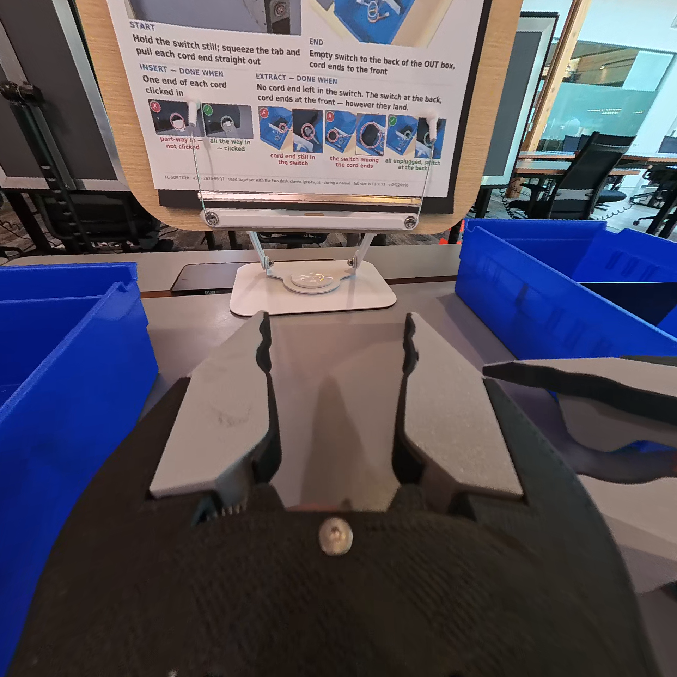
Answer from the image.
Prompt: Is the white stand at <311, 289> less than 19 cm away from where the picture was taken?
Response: no

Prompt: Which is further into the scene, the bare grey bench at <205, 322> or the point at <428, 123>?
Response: the bare grey bench at <205, 322>

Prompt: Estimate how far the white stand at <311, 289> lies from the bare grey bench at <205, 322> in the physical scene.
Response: 14.5 cm

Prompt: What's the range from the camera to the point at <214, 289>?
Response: 41.4 cm

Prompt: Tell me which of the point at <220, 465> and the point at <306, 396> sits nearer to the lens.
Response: the point at <220, 465>

